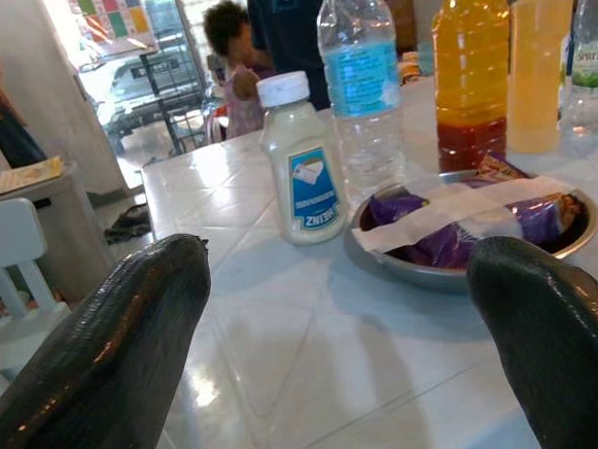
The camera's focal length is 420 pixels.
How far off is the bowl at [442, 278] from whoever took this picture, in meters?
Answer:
0.246 meters
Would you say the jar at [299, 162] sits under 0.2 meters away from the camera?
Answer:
no
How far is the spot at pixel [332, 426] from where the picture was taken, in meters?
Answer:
0.202 meters
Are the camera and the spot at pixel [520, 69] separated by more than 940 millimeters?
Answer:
no
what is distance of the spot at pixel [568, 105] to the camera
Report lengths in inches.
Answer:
19.1 inches
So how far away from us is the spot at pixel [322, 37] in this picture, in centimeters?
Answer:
33.9 centimeters
